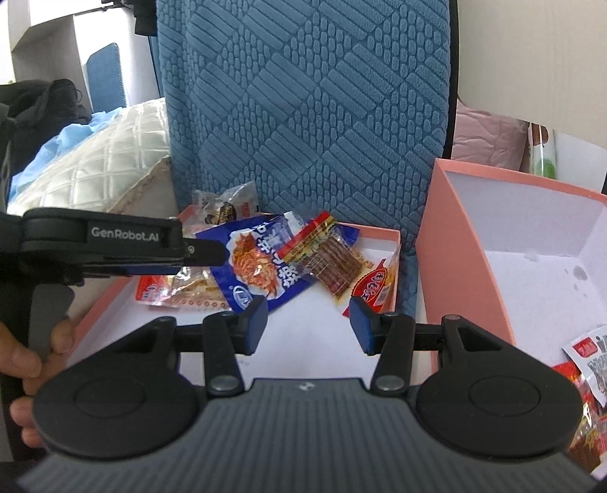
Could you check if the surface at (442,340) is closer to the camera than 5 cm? No.
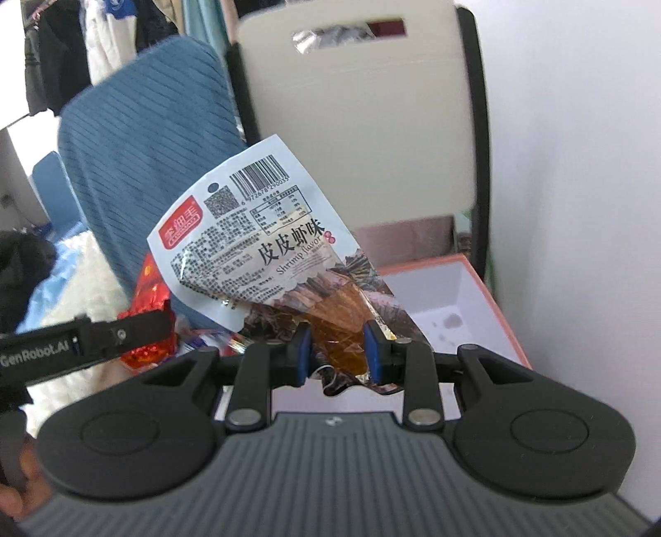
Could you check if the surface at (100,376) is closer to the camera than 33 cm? No.
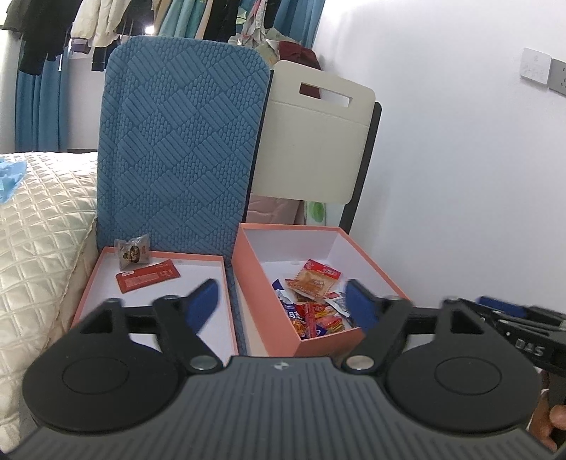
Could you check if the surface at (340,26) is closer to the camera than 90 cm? No.
